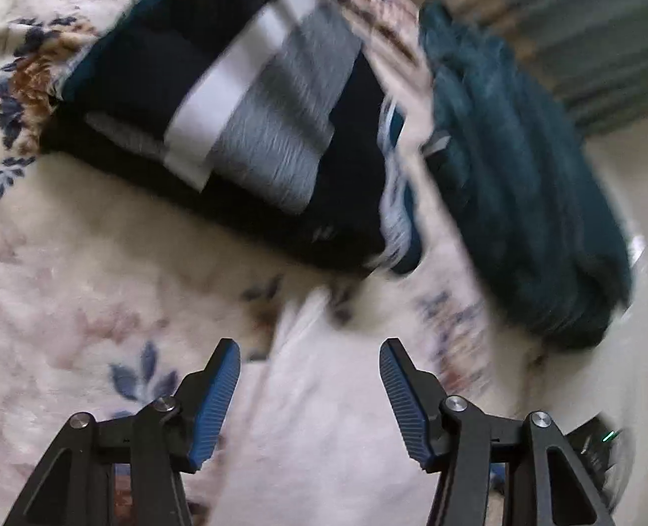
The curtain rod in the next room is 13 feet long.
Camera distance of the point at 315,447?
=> Roughly 9.9 in from the viewpoint.
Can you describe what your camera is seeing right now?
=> Two dark bundles of fabric, one with grey and white bands and one teal, lie on a pale floral cloth in front of my open black gripper with blue pads.
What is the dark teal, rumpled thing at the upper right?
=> It's a bundled piece of dark teal fabric, likely a garment.
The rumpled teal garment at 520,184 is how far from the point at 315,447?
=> ~19.0 in
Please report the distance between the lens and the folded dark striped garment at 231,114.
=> Depth: 5.8 in.
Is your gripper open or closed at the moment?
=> My gripper is open.
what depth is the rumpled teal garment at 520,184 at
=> Approximately 16.3 in.
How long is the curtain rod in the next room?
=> 13 feet
